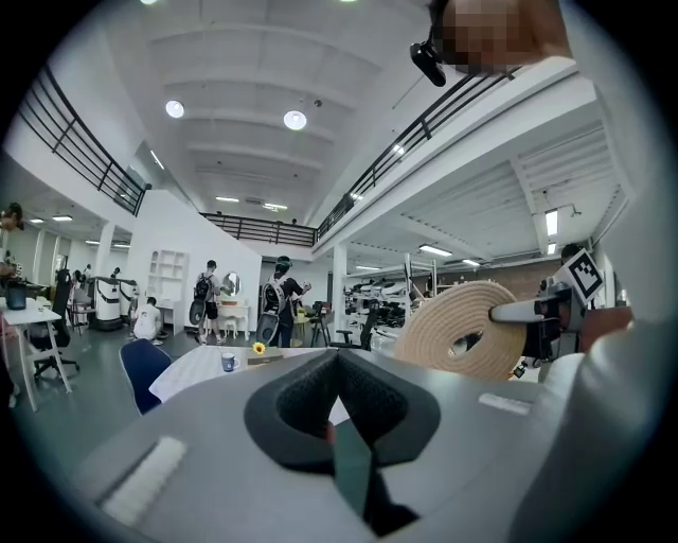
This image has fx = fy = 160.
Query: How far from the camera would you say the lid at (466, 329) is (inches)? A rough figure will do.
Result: About 8 inches
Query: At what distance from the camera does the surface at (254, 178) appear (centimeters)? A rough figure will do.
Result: About 608 centimeters
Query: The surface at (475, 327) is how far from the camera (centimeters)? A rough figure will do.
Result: About 19 centimeters
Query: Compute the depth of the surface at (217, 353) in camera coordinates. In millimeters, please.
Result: About 906 millimeters
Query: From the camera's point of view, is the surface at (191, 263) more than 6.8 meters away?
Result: No
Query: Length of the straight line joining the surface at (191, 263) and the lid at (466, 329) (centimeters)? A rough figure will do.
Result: About 474 centimeters
